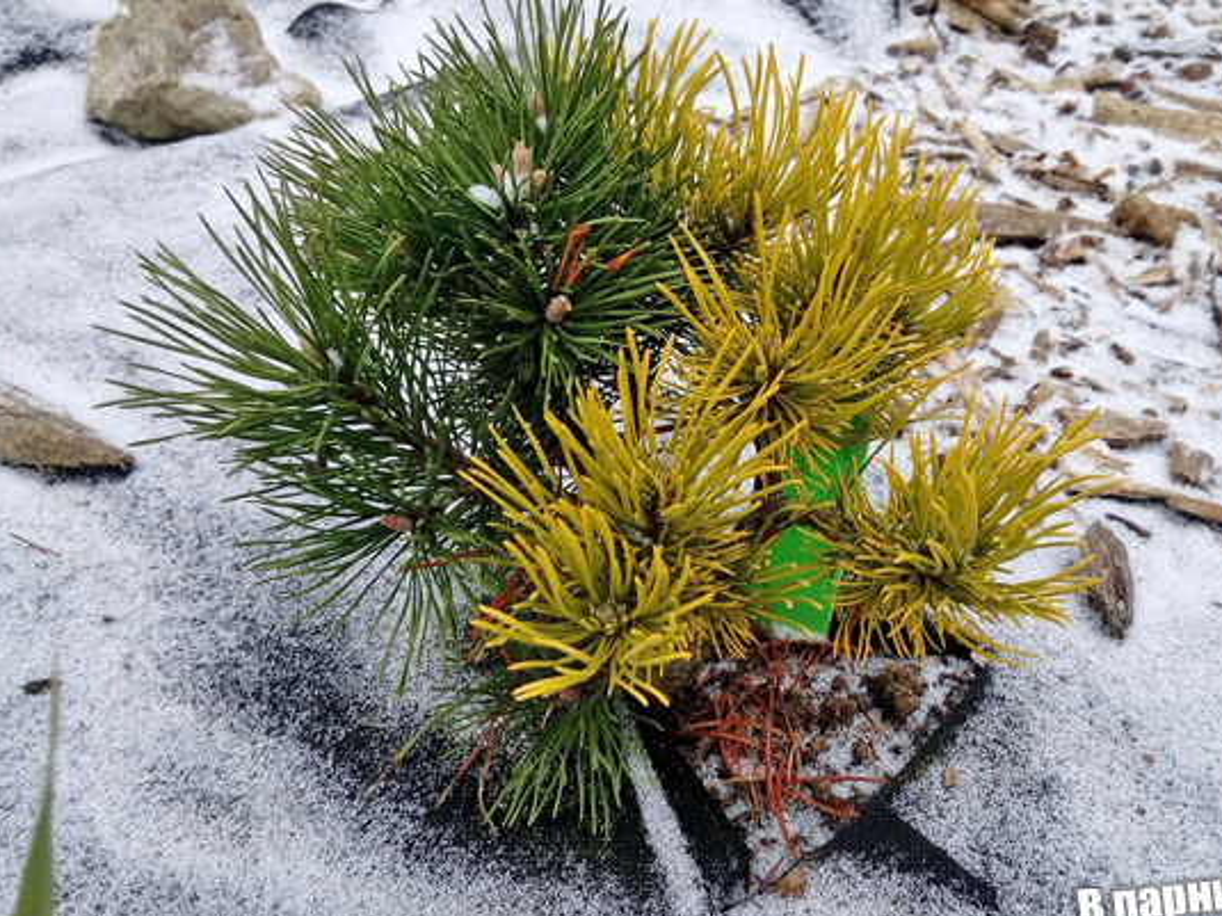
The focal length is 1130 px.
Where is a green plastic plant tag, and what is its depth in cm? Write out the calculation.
Position in the image: (814, 547)
Edge pixels: (796, 638), (837, 448)
Size in pixels = sqrt((837 - 796)^2 + (638 - 448)^2) = 194 px
True size: about 6.0 cm
Distance from the camera = focal length * true size / size in pixels = 1130 * 6.0 / 194 = 34.9 cm
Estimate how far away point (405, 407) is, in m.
0.27
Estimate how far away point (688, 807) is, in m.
0.34
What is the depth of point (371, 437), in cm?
27.5
